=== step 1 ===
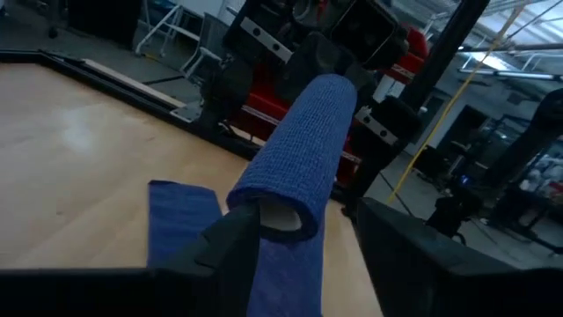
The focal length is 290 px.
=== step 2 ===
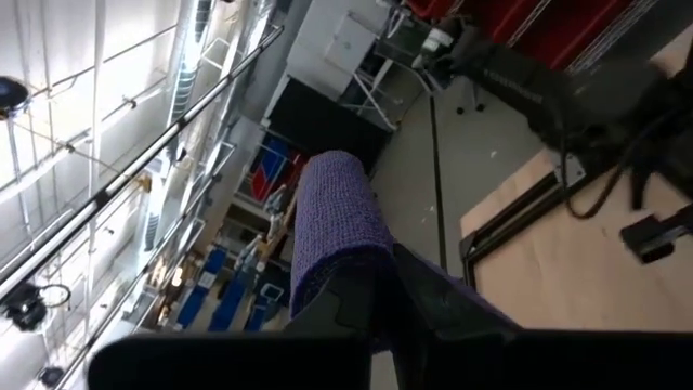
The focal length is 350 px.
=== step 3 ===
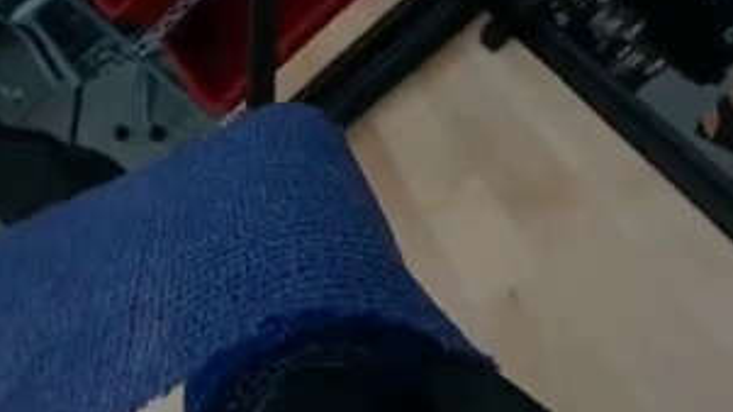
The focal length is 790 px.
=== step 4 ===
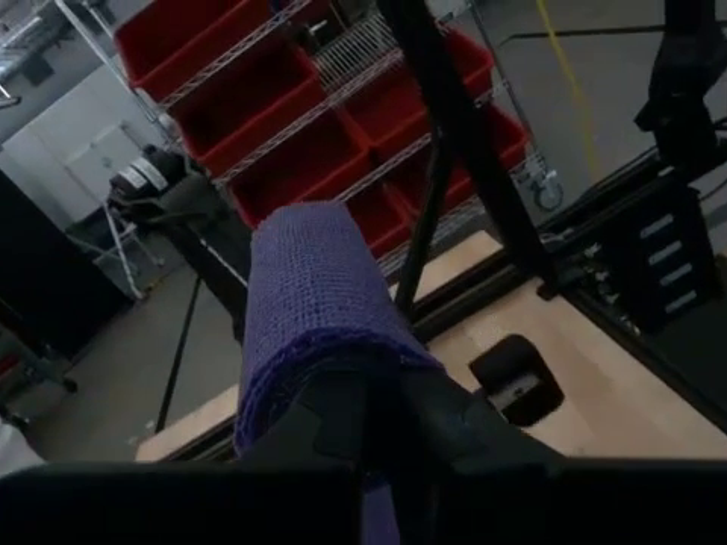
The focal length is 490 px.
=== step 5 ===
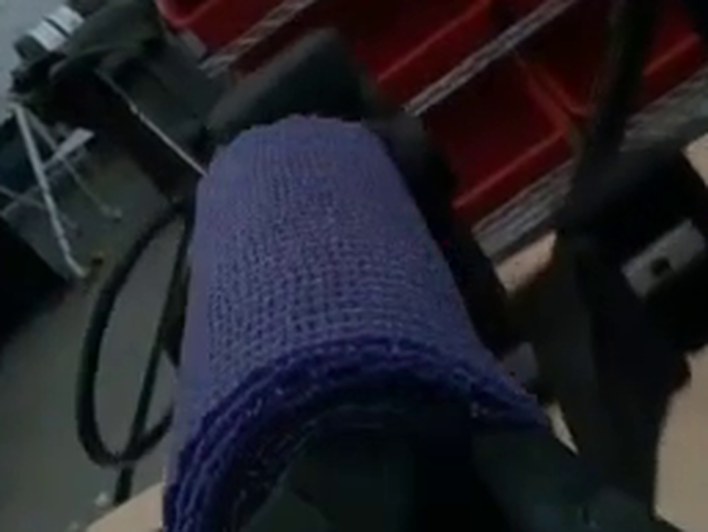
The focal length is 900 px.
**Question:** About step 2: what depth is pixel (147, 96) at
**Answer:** Along the camera's viewing axis, pixel (147, 96) is 154.9 inches out.

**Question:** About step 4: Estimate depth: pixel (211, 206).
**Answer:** The z-distance from the camera to pixel (211, 206) is 18.2 inches.

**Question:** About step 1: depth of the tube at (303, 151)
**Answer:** The tube at (303, 151) appears at a camera distance of 5.0 inches.

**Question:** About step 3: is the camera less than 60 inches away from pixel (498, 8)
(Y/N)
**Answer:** Y

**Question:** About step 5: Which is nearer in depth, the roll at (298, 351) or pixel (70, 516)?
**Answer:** Comparing the roll at (298, 351) and pixel (70, 516), the smaller distance from the camera belongs to the roll at (298, 351).

